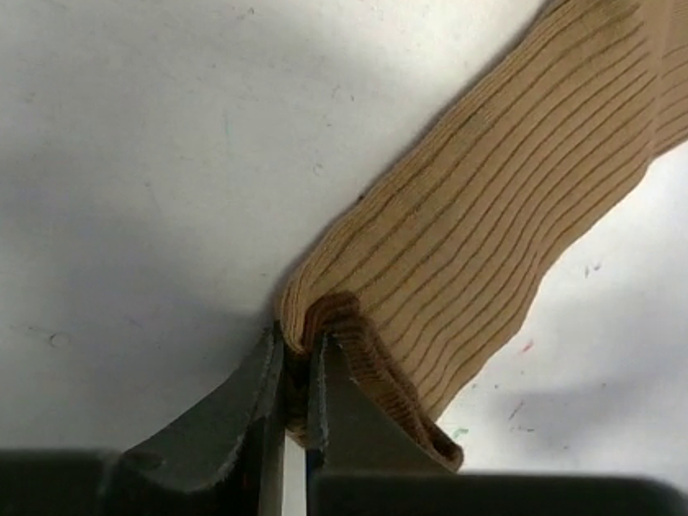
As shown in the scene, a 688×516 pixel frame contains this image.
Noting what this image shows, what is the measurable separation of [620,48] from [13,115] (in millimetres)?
160

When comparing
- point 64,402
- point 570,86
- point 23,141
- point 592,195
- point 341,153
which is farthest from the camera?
point 592,195

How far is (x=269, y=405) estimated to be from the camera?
0.098m

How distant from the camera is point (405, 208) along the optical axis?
16.3 cm

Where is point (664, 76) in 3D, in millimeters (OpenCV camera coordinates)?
(107, -61, 216)

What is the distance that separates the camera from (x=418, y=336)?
7.05 inches

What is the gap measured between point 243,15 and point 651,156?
0.493ft

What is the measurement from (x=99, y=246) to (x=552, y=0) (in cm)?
13.4

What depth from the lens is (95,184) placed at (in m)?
0.116

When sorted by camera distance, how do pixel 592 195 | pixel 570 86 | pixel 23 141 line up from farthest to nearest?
pixel 592 195 > pixel 570 86 > pixel 23 141

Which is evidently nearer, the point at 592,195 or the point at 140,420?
the point at 140,420

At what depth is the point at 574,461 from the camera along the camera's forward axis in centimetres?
28.7

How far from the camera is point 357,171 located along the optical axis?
15.3cm

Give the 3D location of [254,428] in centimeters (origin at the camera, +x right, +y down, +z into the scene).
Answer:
(-1.2, 2.4, 8.8)

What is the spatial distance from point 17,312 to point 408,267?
0.094 metres

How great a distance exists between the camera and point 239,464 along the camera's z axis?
0.074m

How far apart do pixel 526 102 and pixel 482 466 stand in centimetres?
13.5

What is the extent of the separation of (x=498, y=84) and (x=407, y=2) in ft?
0.122

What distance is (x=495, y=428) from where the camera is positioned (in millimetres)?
234

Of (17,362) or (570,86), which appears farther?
(570,86)

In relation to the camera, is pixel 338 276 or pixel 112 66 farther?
pixel 338 276

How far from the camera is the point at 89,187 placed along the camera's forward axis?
115 millimetres

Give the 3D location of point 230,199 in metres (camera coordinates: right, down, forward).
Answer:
(-0.024, -0.012, 0.134)
